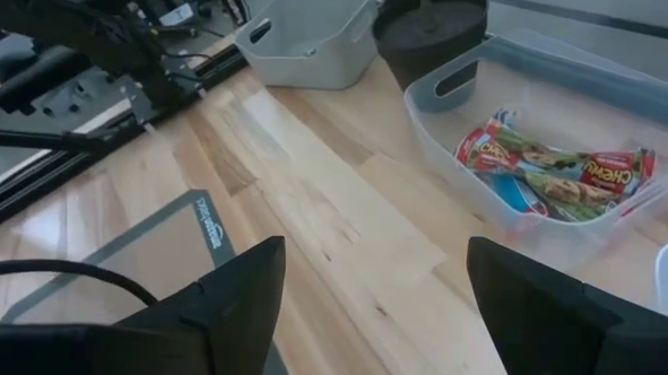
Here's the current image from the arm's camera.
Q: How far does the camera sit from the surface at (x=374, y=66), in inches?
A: ~21in
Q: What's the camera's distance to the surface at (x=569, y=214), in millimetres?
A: ~273mm
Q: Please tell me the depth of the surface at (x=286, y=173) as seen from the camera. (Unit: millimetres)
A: ~452mm
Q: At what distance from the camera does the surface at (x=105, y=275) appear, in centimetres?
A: ~44cm
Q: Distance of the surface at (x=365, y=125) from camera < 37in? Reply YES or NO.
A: YES
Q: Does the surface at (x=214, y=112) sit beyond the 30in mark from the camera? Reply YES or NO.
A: NO
